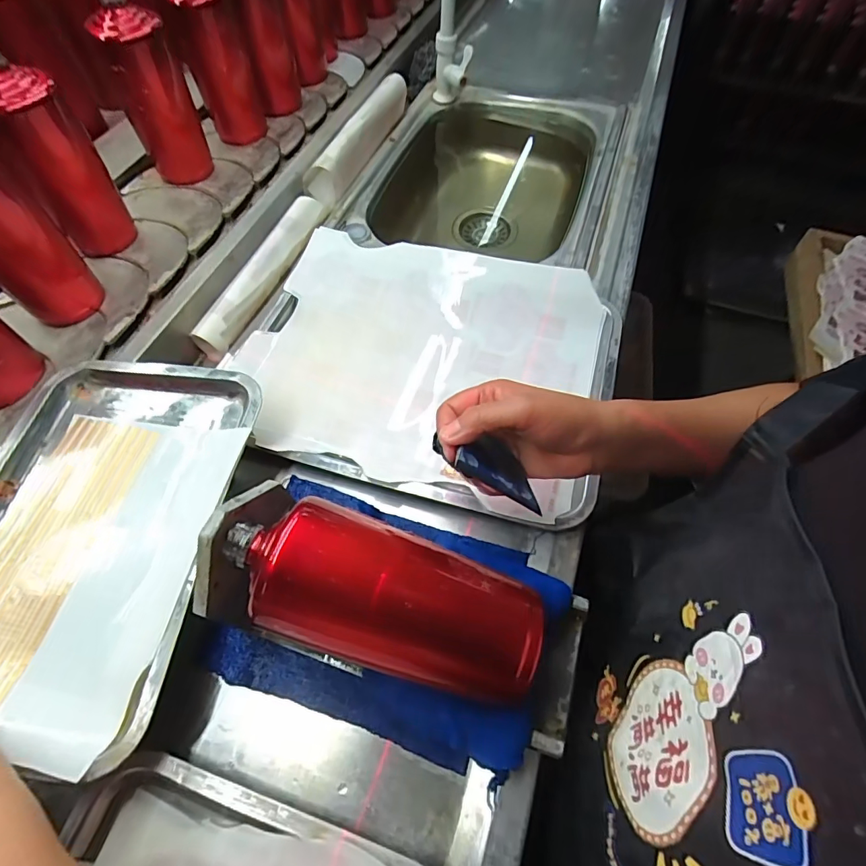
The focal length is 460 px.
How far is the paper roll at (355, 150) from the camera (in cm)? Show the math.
Edges: (403, 78), (314, 198)
True span ~ 22.3 cm
Span in pixels = sqrt((403 - 314)**2 + (198 - 78)**2) = 149 px
Distance = focal length * true span / span in pixels = 460 * 22.3 / 149 = 68.8 cm
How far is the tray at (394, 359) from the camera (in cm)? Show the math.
Edges: (253, 333), (599, 389)
True span ~ 36.8 cm
Span in pixels = sqrt((599 - 253)**2 + (389 - 333)**2) = 351 px
Distance = focal length * true span / span in pixels = 460 * 36.8 / 351 = 48.2 cm
